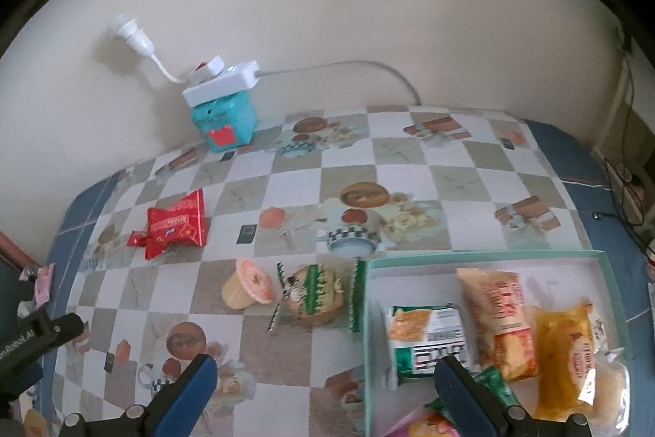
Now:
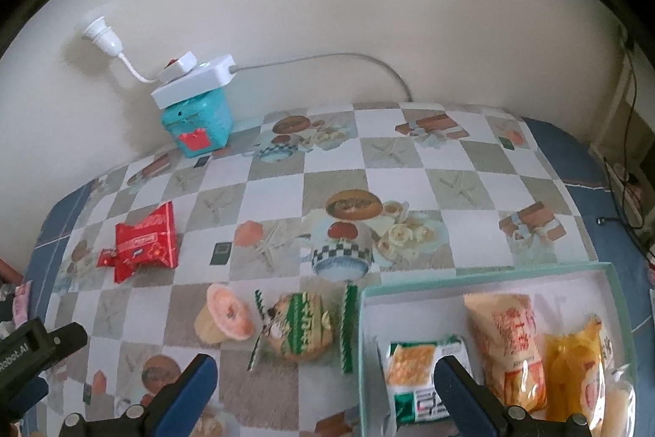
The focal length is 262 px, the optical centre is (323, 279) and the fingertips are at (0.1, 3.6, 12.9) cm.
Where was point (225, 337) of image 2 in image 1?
[250, 300]
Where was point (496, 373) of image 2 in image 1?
[487, 339]
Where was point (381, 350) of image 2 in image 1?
[384, 311]
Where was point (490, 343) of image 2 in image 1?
[482, 311]
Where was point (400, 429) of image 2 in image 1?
[400, 383]
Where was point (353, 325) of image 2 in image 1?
[361, 293]
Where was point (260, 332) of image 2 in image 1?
[280, 297]
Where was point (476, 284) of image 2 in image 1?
[470, 262]
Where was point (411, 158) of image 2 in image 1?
[417, 156]
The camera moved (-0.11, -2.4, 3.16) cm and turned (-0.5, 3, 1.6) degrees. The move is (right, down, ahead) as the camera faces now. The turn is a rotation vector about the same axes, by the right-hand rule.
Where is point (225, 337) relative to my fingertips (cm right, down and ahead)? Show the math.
In image 1: (250, 300)
Lens distortion: small
Without the rotation = (250, 300) rotated by (0.5, -3, -1.6) degrees = (236, 300)
Shift in y = 300 - 337 = -37 px
Pixels from centre = 300 - 279 = 21 px
Depth = (focal length * move down - pixels from centre * move ahead) / shift = (262 * (-2.4) - 21 * 3.16) / (-37) = (-628.8 - 66.36) / (-37) = -695.16 / (-37) = 18.8 cm
Right of the camera ~ -7.5 cm
Down from the camera ~ 4.4 cm
Offset = (right, down, depth) - fingertips = (-7.5, 4.4, 18.8) - (0.1, 3.6, 12.9) = (-7.6, 0.8, 5.9) cm
Between the fingers? no
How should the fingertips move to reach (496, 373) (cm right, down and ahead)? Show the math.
In image 1: (487, 339)
Lens distortion: too large to triangulate
Depth by eye ~ 13.7 cm
Right of the camera ~ 11.4 cm
Down from the camera ~ 6.2 cm
Offset = (right, down, depth) - fingertips = (11.4, 6.2, 13.7) - (0.1, 3.6, 12.9) = (11.3, 2.6, 0.8) cm
Between the fingers? no
